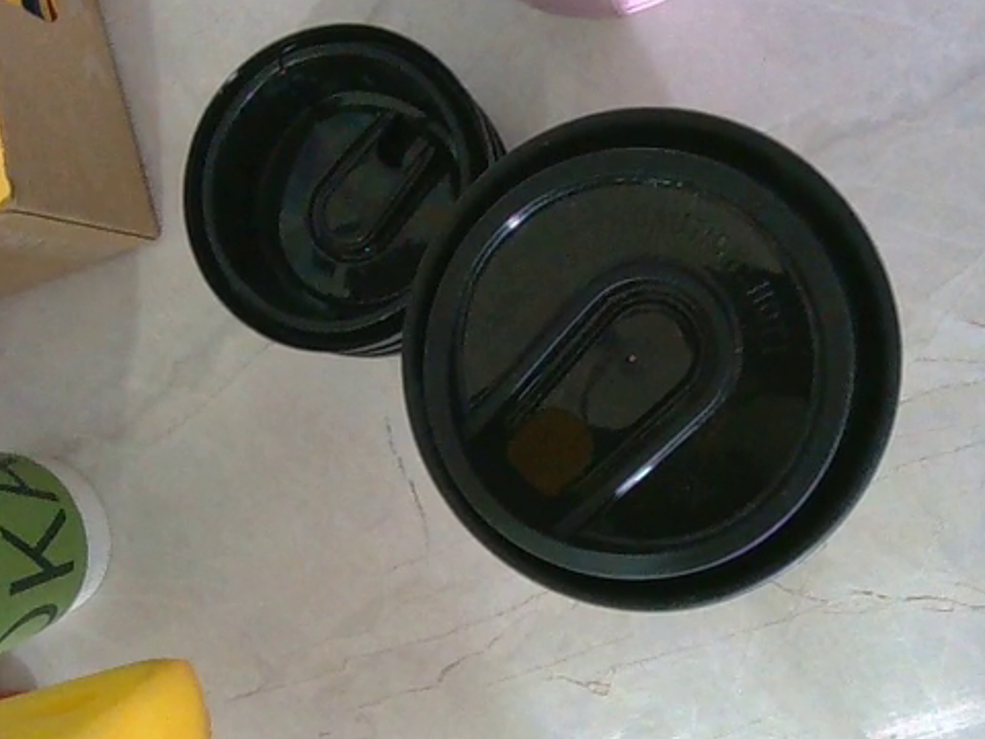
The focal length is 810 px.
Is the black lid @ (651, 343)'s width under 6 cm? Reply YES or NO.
NO
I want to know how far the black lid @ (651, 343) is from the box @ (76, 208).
Around 21.0 cm
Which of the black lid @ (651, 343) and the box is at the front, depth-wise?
The black lid
